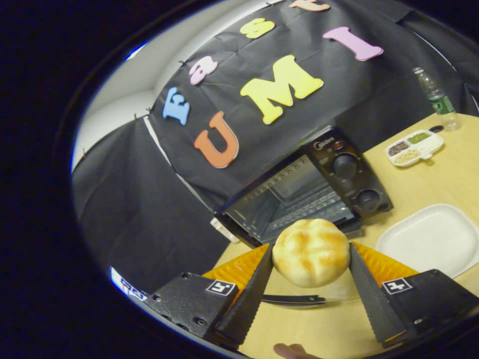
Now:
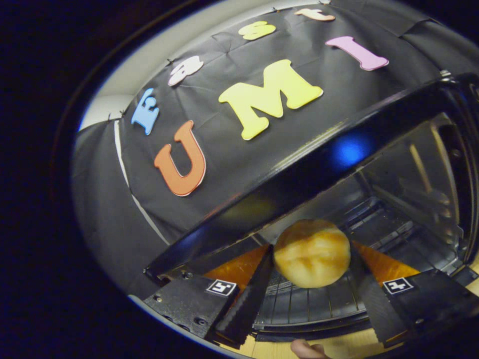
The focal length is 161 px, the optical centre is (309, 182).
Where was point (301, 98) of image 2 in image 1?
[306, 89]
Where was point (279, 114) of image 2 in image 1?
[290, 103]
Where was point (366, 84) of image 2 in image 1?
[361, 73]
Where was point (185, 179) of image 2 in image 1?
[222, 155]
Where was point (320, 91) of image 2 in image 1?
[321, 82]
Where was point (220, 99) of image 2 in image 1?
[241, 93]
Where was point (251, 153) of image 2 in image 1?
[272, 133]
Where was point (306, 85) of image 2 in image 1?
[309, 77]
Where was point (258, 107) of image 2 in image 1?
[273, 98]
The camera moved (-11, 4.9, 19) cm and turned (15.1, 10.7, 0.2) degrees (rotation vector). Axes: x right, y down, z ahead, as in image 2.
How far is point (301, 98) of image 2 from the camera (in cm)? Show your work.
Same point in image 1: (306, 89)
Lens distortion: too large to triangulate
Depth by eye ≈ 51.6 cm
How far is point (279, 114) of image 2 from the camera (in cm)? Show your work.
Same point in image 1: (290, 103)
Lens distortion: too large to triangulate
Depth by eye ≈ 53.0 cm
